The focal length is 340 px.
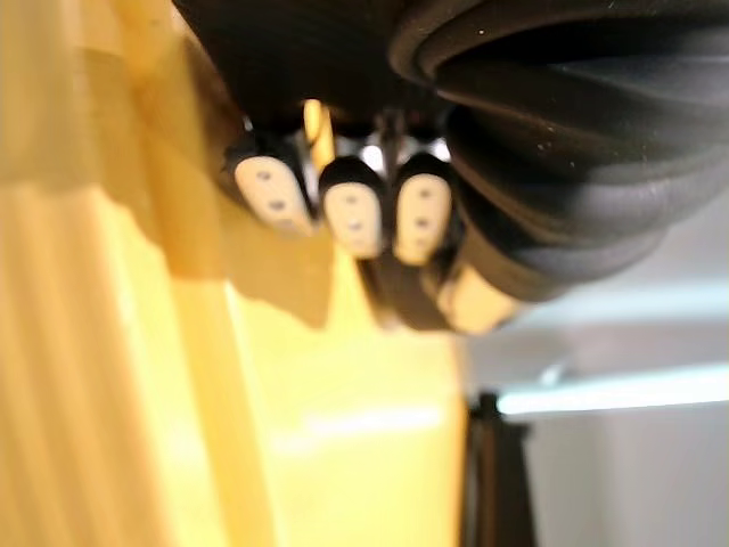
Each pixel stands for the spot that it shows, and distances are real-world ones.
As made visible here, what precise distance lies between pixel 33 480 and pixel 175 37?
0.108m

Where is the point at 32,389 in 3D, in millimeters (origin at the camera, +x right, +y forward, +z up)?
(-75, 75, -23)

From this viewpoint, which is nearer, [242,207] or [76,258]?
[76,258]

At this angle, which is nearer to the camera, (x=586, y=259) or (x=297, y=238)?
(x=586, y=259)

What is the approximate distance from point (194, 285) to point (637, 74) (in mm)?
94

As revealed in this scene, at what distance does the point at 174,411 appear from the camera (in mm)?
95

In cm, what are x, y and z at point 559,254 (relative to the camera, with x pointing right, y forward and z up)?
(3.3, 6.3, 0.5)

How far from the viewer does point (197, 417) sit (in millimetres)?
101

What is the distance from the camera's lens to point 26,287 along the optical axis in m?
0.071

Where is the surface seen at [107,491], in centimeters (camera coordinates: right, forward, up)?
(-6.8, 8.7, -5.3)

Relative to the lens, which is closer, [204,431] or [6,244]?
[6,244]

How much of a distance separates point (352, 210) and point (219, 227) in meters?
0.037

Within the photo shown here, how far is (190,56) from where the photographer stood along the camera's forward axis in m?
0.089

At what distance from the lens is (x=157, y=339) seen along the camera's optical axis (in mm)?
89

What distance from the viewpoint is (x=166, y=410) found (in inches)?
3.67

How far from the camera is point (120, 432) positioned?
0.087 m

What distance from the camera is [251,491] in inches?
4.24

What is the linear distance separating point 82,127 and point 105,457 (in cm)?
7.8

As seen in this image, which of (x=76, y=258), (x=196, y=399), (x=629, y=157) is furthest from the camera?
(x=196, y=399)

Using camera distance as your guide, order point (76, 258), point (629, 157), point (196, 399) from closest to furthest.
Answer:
point (629, 157)
point (76, 258)
point (196, 399)

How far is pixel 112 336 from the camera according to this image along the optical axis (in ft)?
0.268

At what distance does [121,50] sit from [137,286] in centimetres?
5.4

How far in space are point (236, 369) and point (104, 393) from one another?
0.031m
